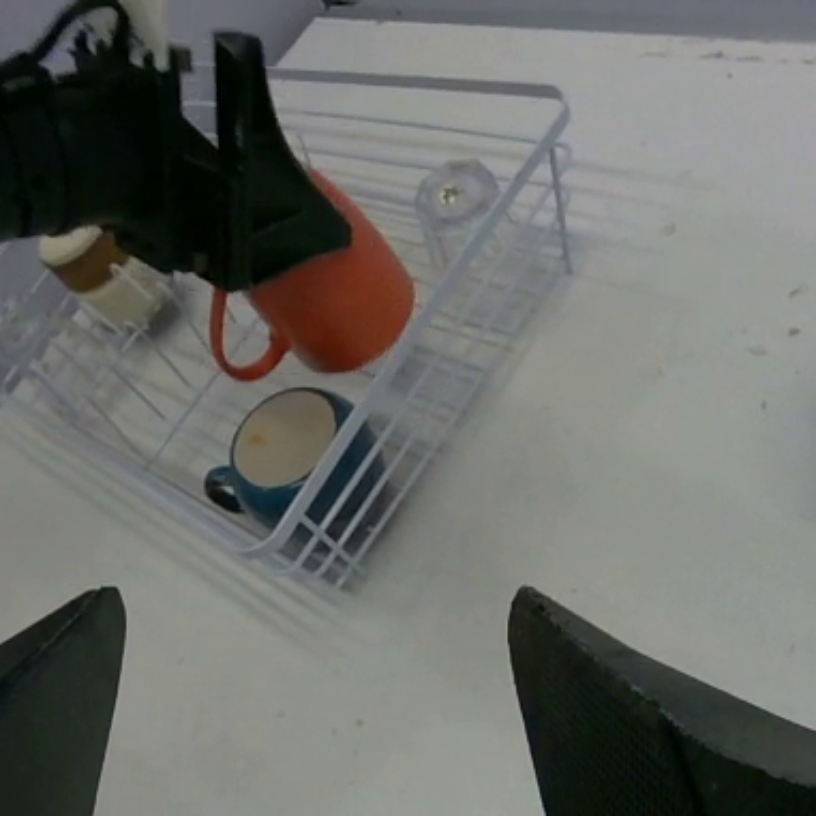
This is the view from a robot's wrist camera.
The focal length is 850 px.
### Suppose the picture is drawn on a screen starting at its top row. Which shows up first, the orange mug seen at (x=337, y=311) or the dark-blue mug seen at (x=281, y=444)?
The orange mug.

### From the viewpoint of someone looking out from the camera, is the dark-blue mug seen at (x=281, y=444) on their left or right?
Left.

